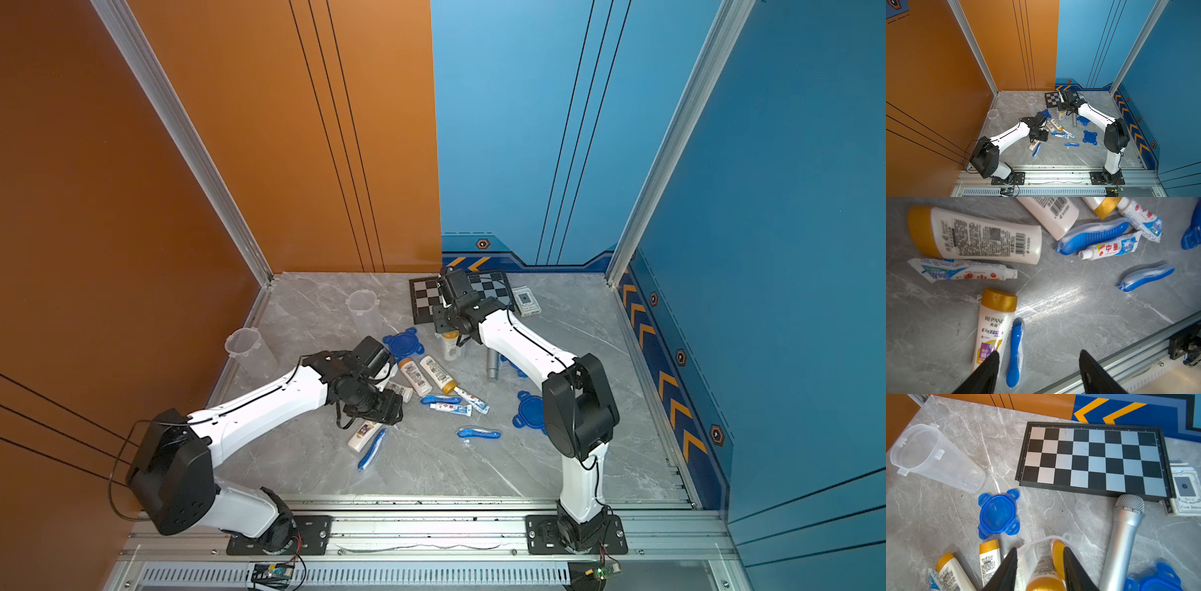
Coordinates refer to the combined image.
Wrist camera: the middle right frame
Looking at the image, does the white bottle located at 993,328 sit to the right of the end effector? No
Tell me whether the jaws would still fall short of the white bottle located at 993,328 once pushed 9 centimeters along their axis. No
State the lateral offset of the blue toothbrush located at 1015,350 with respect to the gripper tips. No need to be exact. Left: 4 centimeters
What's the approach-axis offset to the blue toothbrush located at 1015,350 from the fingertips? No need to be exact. 5 centimeters
